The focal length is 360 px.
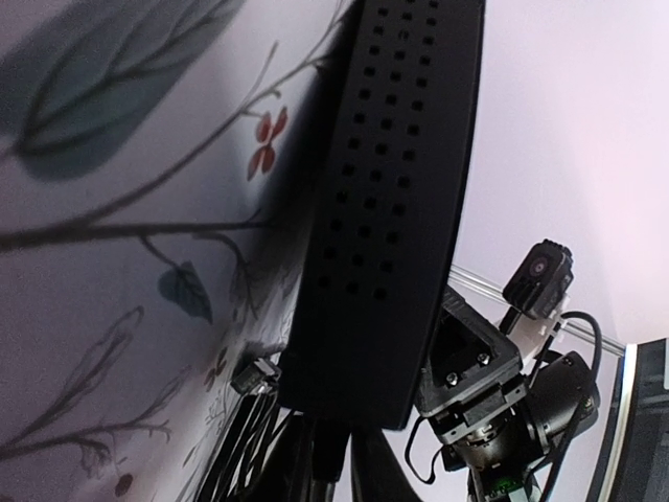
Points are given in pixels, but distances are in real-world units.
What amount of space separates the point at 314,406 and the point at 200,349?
0.028m

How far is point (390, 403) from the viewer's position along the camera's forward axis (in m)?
0.064

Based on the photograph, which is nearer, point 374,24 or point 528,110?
point 374,24

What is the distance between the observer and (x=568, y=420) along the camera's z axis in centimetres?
21.4

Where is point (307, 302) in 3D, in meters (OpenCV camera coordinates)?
(-0.004, 0.010, 0.064)

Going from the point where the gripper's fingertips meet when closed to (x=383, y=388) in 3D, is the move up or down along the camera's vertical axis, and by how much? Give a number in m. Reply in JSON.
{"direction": "up", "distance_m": 0.025}

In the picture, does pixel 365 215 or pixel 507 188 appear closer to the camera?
pixel 365 215

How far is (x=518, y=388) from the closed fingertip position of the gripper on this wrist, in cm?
13.9

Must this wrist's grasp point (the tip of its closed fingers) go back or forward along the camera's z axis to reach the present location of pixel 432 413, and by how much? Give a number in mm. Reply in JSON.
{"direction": "forward", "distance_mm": 79}

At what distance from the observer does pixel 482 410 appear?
0.574 feet

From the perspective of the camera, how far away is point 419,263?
0.062 m

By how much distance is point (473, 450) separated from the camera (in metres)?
0.223

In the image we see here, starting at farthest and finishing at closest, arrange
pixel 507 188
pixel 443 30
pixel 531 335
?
pixel 507 188, pixel 531 335, pixel 443 30

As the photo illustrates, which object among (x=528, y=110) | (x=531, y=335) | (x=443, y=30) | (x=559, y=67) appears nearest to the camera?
(x=443, y=30)

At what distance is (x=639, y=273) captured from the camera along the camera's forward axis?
21.23 inches

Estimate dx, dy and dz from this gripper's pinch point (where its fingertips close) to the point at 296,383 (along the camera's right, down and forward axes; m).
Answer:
(-0.007, -0.026, -0.029)

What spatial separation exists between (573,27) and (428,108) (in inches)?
16.26

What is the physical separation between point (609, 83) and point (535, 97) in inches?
4.22

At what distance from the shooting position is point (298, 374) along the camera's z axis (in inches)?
2.53

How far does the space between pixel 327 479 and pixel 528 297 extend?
0.198 meters

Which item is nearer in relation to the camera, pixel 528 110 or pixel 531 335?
pixel 531 335

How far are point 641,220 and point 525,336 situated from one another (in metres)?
0.472

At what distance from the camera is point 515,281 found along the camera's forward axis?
9.20 inches

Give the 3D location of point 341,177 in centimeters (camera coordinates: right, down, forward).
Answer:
(0.2, -1.2, 6.3)

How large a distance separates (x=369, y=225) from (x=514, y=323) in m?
0.205

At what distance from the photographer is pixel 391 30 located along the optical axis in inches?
2.46

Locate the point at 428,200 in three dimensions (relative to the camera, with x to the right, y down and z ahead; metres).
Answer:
(0.017, -0.008, 0.062)
